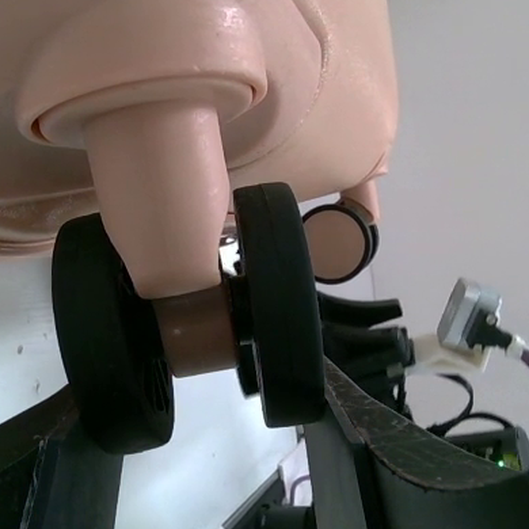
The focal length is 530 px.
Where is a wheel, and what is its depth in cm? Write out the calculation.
Pixel: (109, 341)
Edge pixels: (60, 348), (156, 322)
Apparent size = sqrt((156 - 60)^2 + (348 - 322)^2) = 99 px
Actual size ≈ 1.9 cm
Distance from the camera = focal length * actual size / apparent size = 530 * 1.9 / 99 = 10.2 cm
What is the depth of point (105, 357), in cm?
9.8
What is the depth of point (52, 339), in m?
0.350
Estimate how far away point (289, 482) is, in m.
0.767
